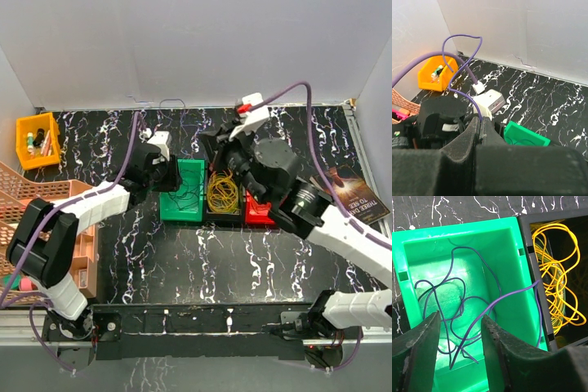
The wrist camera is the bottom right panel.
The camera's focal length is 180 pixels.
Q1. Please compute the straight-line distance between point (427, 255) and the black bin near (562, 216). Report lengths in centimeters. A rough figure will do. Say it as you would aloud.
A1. Fifteen centimetres

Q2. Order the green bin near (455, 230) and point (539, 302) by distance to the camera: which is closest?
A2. The green bin near (455, 230)

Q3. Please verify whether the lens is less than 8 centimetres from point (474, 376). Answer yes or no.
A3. No

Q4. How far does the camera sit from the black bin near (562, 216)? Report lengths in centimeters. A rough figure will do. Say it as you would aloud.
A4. Twenty centimetres

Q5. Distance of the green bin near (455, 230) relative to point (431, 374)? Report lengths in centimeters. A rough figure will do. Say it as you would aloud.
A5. Eleven centimetres

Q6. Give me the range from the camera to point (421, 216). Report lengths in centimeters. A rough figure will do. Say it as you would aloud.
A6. Twenty-one centimetres

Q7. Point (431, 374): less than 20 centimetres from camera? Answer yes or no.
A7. Yes

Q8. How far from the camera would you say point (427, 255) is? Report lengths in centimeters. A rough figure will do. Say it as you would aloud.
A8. Eighteen centimetres

